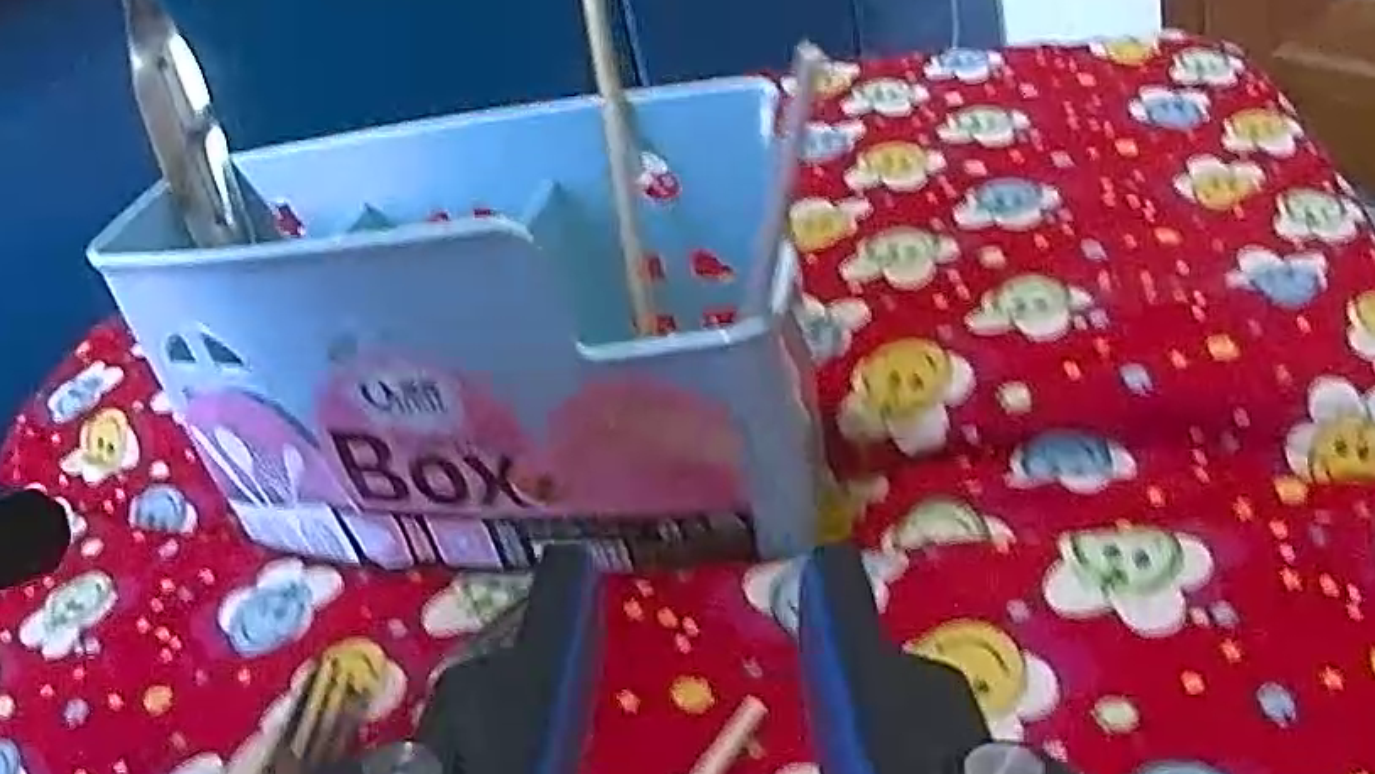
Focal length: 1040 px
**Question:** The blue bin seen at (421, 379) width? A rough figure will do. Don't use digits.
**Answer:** Thirteen centimetres.

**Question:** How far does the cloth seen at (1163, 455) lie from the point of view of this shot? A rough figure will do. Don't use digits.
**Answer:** Twenty-eight centimetres.

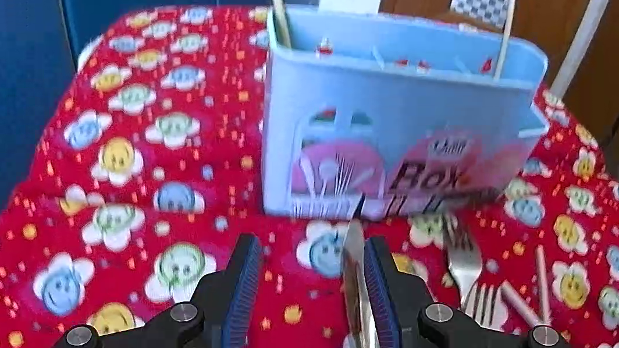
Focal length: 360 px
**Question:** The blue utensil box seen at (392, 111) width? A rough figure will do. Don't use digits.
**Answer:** Thirteen centimetres.

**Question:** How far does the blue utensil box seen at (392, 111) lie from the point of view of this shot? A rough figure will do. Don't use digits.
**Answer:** Seventeen centimetres.

